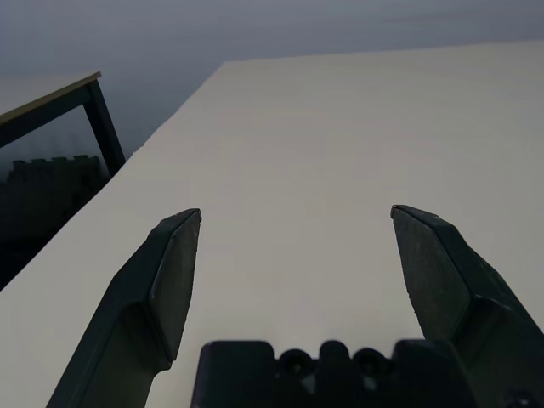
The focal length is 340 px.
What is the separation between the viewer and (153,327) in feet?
0.276

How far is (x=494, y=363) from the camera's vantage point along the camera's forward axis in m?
0.075

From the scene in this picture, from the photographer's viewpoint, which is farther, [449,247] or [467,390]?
[449,247]

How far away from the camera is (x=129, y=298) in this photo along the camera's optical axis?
0.079m

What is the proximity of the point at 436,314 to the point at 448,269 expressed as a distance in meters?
0.013

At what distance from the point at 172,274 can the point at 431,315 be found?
0.243 feet

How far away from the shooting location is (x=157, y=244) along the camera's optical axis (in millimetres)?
98

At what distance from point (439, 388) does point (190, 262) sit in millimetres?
83

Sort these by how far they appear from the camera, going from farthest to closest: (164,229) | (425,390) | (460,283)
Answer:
(164,229)
(460,283)
(425,390)

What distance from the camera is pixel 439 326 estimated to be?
8.9 cm

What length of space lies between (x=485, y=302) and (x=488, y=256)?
213mm

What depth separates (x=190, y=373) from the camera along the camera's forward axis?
19.5 cm

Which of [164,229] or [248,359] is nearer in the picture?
[248,359]

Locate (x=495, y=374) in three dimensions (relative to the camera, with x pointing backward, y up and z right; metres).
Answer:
(-0.074, -0.038, 0.050)

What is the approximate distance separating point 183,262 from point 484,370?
8.6 centimetres

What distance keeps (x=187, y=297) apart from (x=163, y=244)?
0.022 meters

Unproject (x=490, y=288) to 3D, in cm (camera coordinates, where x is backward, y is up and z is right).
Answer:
(-7.7, -1.9, 5.0)

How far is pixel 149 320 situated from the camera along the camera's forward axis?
0.082 metres

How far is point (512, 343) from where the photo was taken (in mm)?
70

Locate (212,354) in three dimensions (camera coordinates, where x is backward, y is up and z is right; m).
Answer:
(-0.061, -0.027, -0.011)

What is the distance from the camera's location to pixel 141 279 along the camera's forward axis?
0.279ft

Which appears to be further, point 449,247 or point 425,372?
point 449,247

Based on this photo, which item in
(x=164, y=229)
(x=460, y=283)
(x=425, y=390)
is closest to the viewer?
(x=425, y=390)
